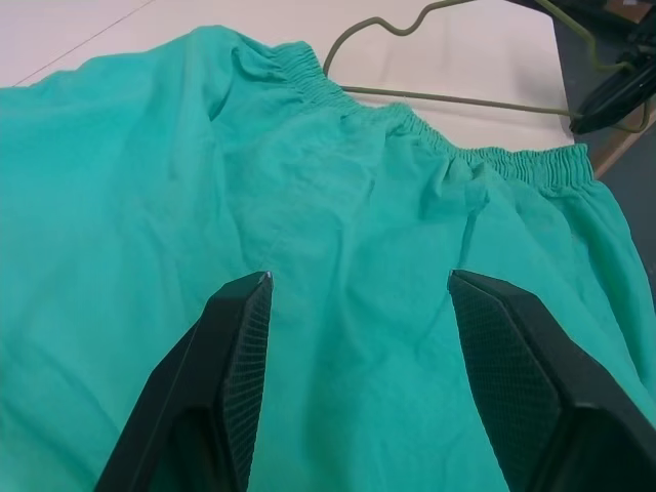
### What's the range from the camera to the spot at pixel (x=493, y=400)?
[A] 5 centimetres
[B] 8 centimetres
[B] 8 centimetres

### Which is closer to the camera if you compare the spot at pixel (x=521, y=256) and the spot at pixel (x=577, y=246)?
[A] the spot at pixel (x=521, y=256)
[B] the spot at pixel (x=577, y=246)
[A] the spot at pixel (x=521, y=256)

### What's the range from the camera to the spot at pixel (x=401, y=56)?
[A] 36 centimetres
[B] 54 centimetres
[C] 82 centimetres
[D] 125 centimetres
[A] 36 centimetres

